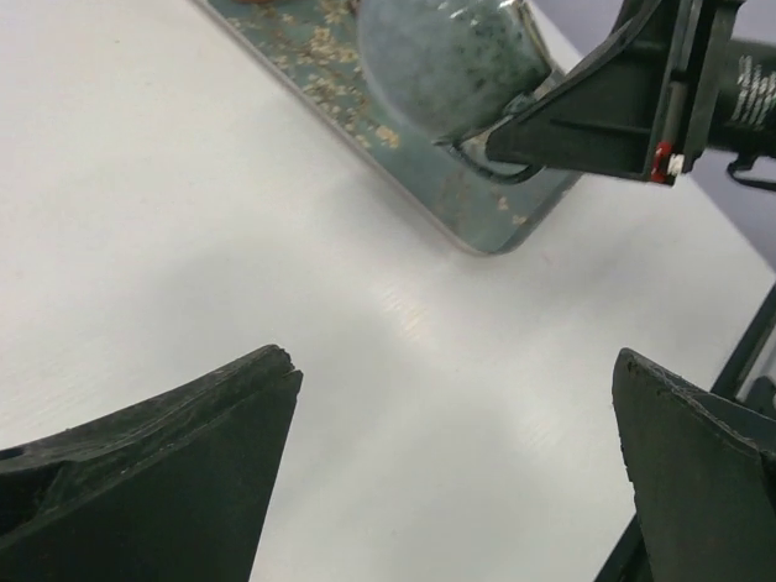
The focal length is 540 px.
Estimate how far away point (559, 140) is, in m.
0.269
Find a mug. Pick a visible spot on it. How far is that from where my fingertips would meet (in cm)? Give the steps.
Where the fingertips would meet: pixel (451, 355), depth ≈ 14.9 cm
Mug: pixel (455, 62), depth ≈ 25.0 cm
Ahead = object depth - fingertip depth = 25.0 - 14.9 = 10.1 cm
Right of the fingertips ≈ -0.1 cm
Down from the fingertips ≈ -12.6 cm
Straight-line distance = sqrt(ahead^2 + right^2 + down^2) = sqrt(10.1^2 + (-0.1)^2 + (-12.6)^2) = 16.1 cm
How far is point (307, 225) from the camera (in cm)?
42.5
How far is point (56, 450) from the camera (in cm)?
7.6
